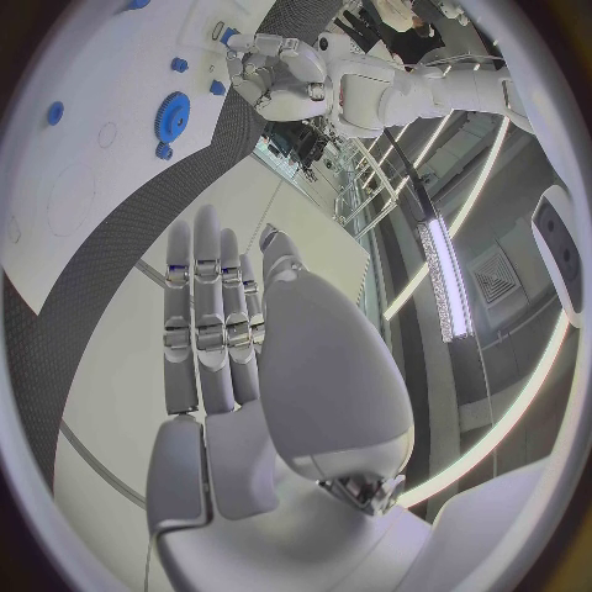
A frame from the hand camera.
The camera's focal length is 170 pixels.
So how far away from us is the surface at [410, 326] in this picture? Use inches. Tell me briefly.
Approximately 77.7 inches.

Need depth of the surface at [422, 406] from the camera. Use inches. Tell me briefly.
56.9 inches, roughly.

Distance of the surface at [217, 147] from the lens? Use inches. Tell me briefly.
Roughly 11.8 inches.

What's the range from the camera to the surface at [230, 184]? Use inches. Tell me briefly.
Maybe 40.0 inches.

How far back from the lens is the surface at [403, 368]? Use inches. Tell me briefly.
Close to 71.9 inches.

What's the camera depth reading for the surface at [424, 230]? Use inches. Tell me briefly.
The camera is 20.0 inches from the surface at [424, 230].

